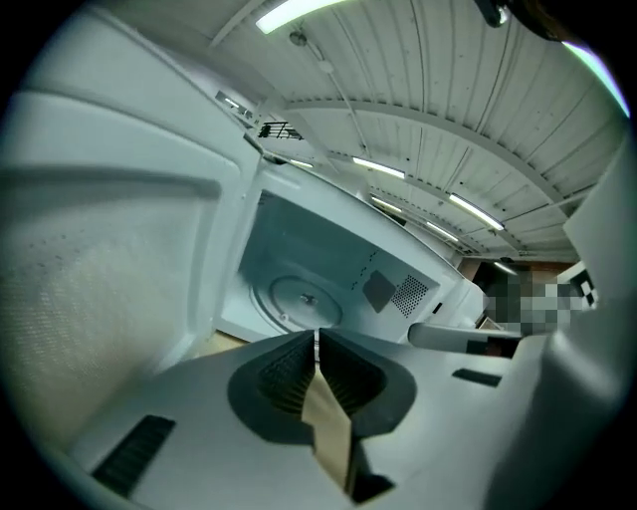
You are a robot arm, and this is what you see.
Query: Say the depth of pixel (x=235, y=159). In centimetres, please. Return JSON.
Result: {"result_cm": 7.9}
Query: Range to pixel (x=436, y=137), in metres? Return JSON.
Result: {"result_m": 1.571}
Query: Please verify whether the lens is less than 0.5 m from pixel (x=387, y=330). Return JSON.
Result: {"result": true}
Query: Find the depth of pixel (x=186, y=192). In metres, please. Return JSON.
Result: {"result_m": 0.061}
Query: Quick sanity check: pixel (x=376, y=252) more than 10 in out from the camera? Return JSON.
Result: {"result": true}
